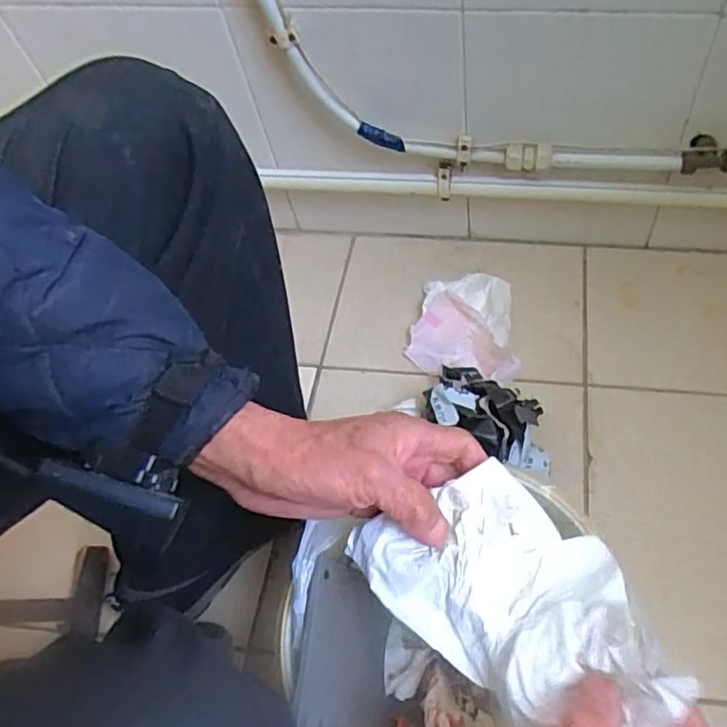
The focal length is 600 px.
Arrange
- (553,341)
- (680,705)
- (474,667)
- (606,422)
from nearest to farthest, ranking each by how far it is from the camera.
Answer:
(680,705) < (474,667) < (606,422) < (553,341)

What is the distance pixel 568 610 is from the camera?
0.298m

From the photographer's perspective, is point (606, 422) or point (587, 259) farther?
point (587, 259)

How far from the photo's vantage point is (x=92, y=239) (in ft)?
1.130

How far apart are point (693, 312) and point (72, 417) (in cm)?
68.6

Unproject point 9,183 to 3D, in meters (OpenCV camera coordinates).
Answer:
(-0.176, -0.091, 0.343)

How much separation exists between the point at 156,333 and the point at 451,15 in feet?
1.464

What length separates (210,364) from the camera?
34.5 centimetres

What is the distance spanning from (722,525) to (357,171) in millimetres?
580

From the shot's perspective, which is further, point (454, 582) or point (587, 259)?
point (587, 259)

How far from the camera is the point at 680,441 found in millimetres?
624

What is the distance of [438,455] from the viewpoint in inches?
13.93

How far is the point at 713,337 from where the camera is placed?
2.227 ft

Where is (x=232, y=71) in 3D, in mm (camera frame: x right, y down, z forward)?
(-136, -318, 703)

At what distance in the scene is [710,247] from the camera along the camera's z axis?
0.735 meters

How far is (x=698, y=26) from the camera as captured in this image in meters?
0.532

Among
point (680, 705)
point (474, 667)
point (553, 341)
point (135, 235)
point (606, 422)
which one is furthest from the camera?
point (553, 341)

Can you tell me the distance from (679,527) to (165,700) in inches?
21.83

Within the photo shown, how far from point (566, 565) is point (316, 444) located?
158 millimetres

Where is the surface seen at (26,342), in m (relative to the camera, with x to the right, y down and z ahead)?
(-0.158, -0.009, 0.319)

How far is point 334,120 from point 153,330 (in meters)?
0.457

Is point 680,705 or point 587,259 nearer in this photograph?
point 680,705

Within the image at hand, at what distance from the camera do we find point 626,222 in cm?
72.1
